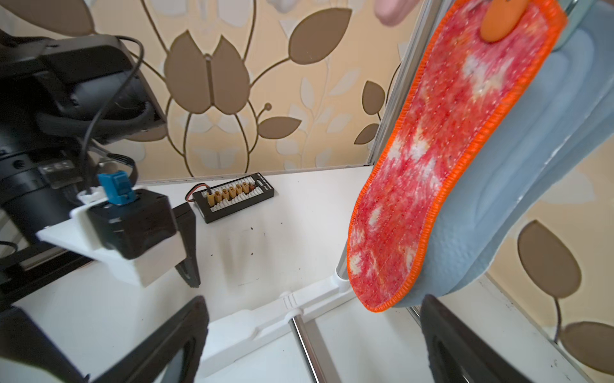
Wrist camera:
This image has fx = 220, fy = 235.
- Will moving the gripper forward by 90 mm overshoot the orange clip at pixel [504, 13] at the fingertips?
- yes
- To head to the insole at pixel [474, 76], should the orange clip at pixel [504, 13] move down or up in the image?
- down
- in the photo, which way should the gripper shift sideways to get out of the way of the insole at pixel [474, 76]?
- left
